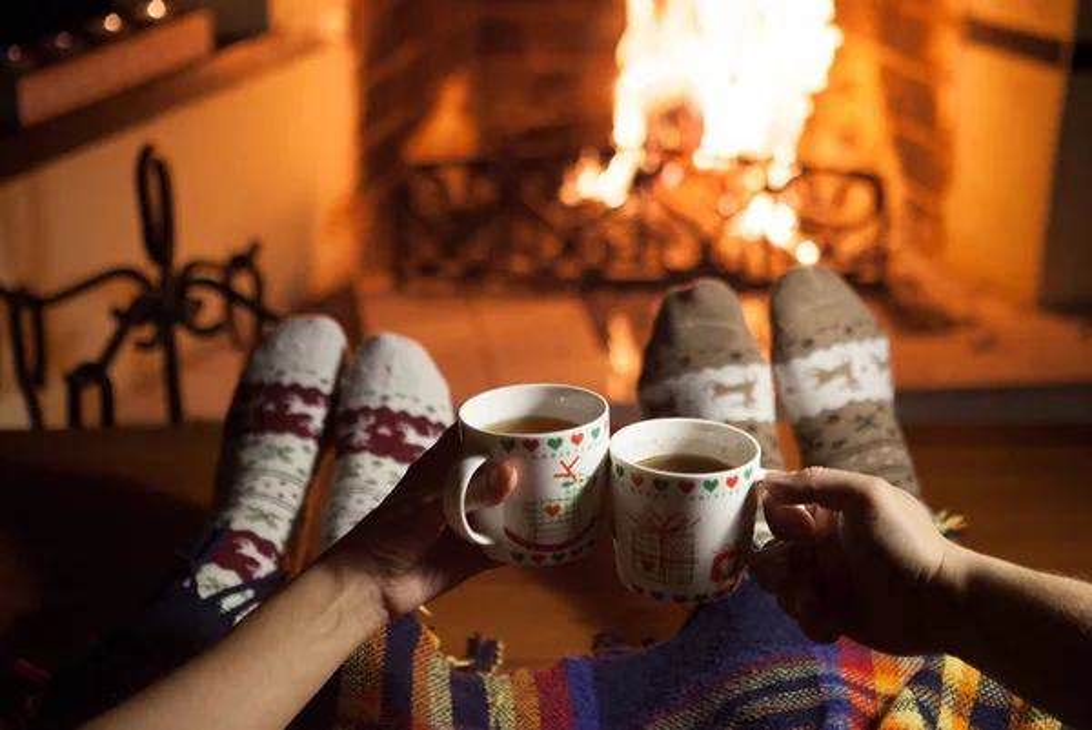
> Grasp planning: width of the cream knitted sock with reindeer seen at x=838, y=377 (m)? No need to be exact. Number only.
0.1
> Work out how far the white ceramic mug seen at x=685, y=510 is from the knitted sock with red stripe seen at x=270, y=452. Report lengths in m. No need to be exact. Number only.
0.4
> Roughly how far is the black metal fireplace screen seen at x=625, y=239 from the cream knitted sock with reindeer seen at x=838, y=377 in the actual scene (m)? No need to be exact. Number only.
0.8
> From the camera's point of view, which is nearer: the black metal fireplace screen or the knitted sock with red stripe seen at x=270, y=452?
knitted sock with red stripe
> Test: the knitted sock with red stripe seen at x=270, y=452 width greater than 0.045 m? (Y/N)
Y
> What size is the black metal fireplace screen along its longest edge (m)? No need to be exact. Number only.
0.6
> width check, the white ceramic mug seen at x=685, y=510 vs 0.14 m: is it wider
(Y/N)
N
